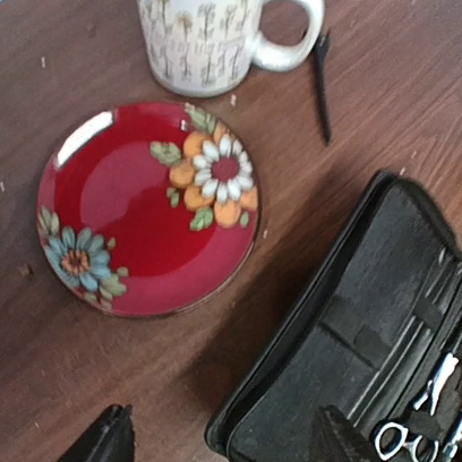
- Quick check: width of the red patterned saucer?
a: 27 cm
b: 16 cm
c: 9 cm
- b
